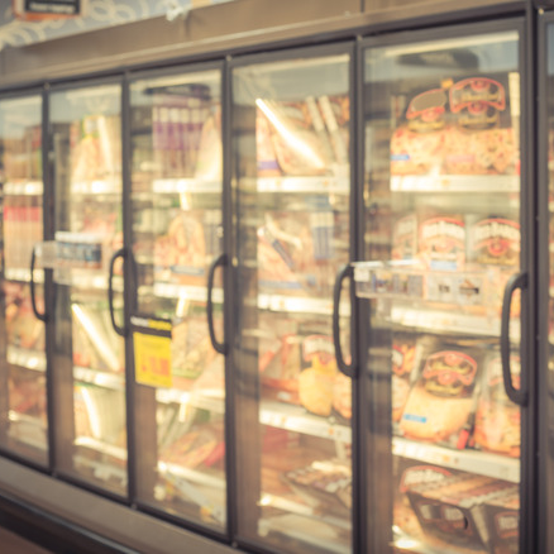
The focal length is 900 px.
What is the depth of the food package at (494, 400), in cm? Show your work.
Edge pixels: (497, 354), (494, 452)
Actual size ≈ 30.1 cm
Size in the image = √((497 - 494)² + (452 - 354)²) = 98 px
Distance from the camera = focal length × actual size / size in the image = 900 × 30.1 / 98 = 276.4 cm
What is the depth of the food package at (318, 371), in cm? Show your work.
Edge pixels: (321, 334), (312, 413)
Actual size ≈ 28.7 cm
Size in the image = √((321 - 312)² + (413 - 334)²) = 80 px
Distance from the camera = focal length × actual size / size in the image = 900 × 28.7 / 80 = 322.9 cm
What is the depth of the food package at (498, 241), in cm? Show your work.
Edge pixels: (471, 239), (519, 239)
Actual size ≈ 14.8 cm
Size in the image = 519 - 471 = 48 px
Distance from the camera = focal length × actual size / size in the image = 900 × 14.8 / 48 = 277.5 cm
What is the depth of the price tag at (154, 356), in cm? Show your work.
Edge pixels: (151, 317), (152, 386)
Actual size ≈ 28.1 cm
Size in the image = √((152 - 151)² + (386 - 317)²) = 69 px
Distance from the camera = focal length × actual size / size in the image = 900 × 28.1 / 69 = 366.5 cm
